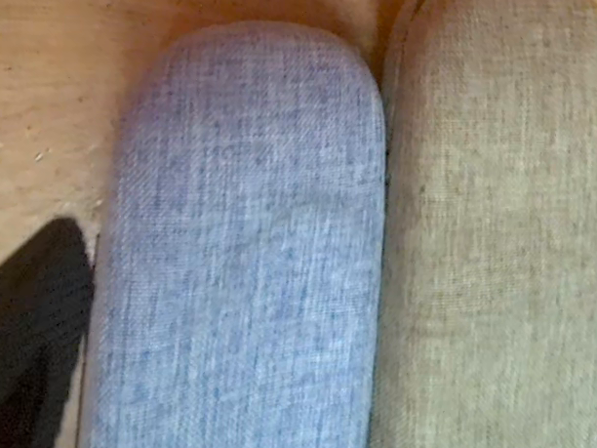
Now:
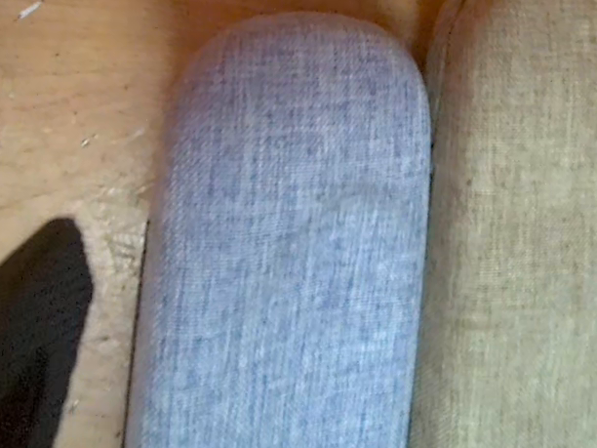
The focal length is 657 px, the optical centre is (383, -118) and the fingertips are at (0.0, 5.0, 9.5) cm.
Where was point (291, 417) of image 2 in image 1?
[244, 429]
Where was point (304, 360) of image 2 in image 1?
[258, 371]
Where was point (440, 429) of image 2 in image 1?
[397, 439]
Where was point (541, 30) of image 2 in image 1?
[494, 35]
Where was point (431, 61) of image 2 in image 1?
[387, 67]
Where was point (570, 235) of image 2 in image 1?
[526, 240]
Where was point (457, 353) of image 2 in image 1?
[413, 361]
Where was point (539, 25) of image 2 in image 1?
[492, 30]
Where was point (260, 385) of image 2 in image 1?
[211, 398]
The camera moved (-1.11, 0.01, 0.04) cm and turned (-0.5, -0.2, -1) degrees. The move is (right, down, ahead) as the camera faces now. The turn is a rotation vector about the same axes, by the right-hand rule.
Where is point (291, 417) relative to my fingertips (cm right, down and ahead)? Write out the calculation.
In image 1: (244, 429)
Lens distortion: small
Corrected for the turn = (244, 429) rotated by (0.5, 0.2, 1) degrees = (238, 416)
Disparity in x = 238 − 291 = -53 px
Pixels from centre = 238 − 383 = -145 px
Depth = (focal length × move right − pixels from centre × move ahead) ÷ disparity = (657 × (-1.11) − (-145) × 0.04) ÷ (-53) = (-729.27 − (-5.8)) ÷ (-53) = -723.47 ÷ (-53) = 13.7 cm
Right of the camera ≈ -1.9 cm
Down from the camera ≈ 10.5 cm
From the fingertips = (right, down, depth) − fingertips = (-1.9, 10.5, 13.7) − (0.0, 5.0, 9.5) = (-1.9, 5.5, 4.2) cm
Between the fingers? no
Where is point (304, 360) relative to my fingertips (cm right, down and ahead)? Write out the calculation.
In image 1: (258, 371)
Lens distortion: small
Corrected for the turn = (258, 371) rotated by (0.5, 0.2, 1) degrees = (253, 360)
Disparity in x = 253 − 304 = -51 px
Pixels from centre = 253 − 383 = -130 px
Depth = (focal length × move right − pixels from centre × move ahead) ÷ disparity = (657 × (-1.11) − (-130) × 0.04) ÷ (-51) = (-729.27 − (-5.2)) ÷ (-51) = -724.07 ÷ (-51) = 14.2 cm
Right of the camera ≈ -1.7 cm
Down from the camera ≈ 9.7 cm
From the fingertips = (right, down, depth) − fingertips = (-1.7, 9.7, 14.2) − (0.0, 5.0, 9.5) = (-1.7, 4.7, 4.7) cm
Between the fingers? no
